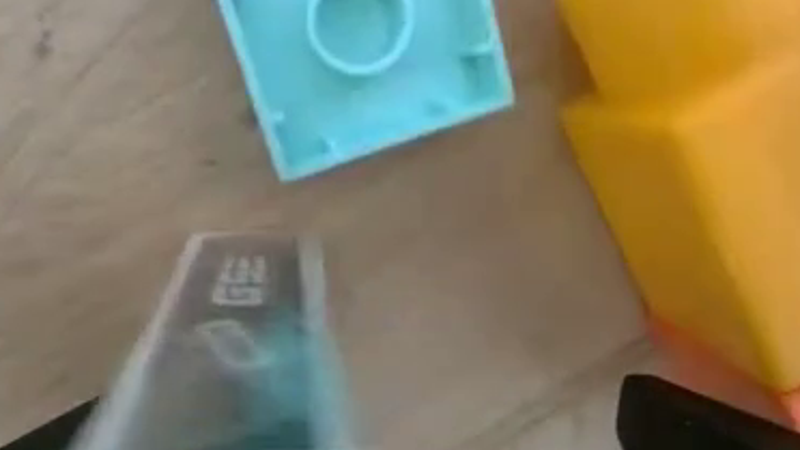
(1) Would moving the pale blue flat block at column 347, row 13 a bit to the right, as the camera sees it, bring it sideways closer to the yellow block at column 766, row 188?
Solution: yes
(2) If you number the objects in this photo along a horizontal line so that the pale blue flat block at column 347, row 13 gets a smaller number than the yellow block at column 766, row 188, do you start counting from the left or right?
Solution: left
